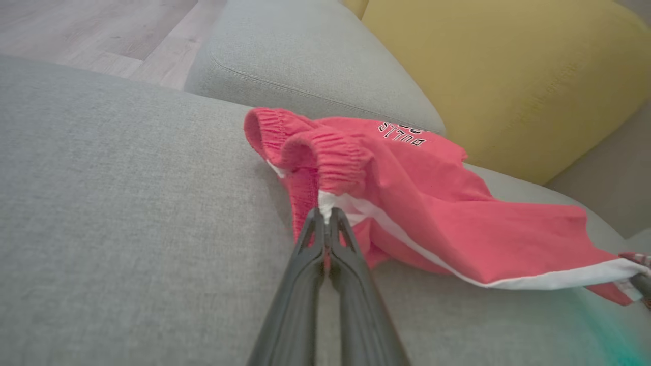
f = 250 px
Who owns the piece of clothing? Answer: Can't tell from the photo.
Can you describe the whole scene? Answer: A pinkish-red garment with white trim and some printed lettering is spread on a grey upholstered sofa, with a gripper's jaws reaching in from the bottom edge. A yellow cushion is behind it at the upper right. Light wood-look flooring is visible at the upper left.
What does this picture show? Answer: A gripper is holding a pinkish-red garment with white trim that lies on a grey sofa.
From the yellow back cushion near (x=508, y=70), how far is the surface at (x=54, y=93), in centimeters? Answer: 71.7 centimeters
